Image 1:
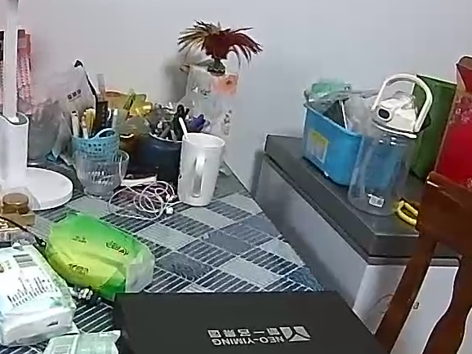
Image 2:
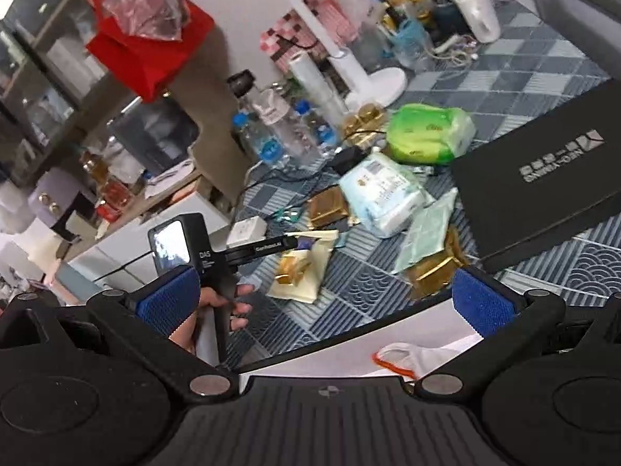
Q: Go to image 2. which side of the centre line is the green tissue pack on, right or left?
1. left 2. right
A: 2.
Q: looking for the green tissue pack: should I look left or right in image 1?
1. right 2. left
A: 2.
